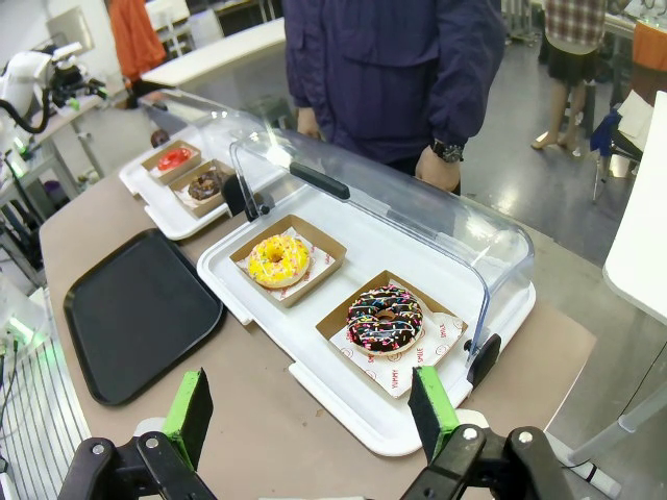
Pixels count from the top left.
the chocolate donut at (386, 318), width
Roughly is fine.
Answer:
9 centimeters.
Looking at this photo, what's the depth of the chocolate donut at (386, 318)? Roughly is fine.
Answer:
44 centimeters.
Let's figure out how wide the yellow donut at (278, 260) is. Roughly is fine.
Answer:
9 centimeters.
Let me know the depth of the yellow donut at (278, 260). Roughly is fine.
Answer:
57 centimeters.
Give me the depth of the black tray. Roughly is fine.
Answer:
58 centimeters.
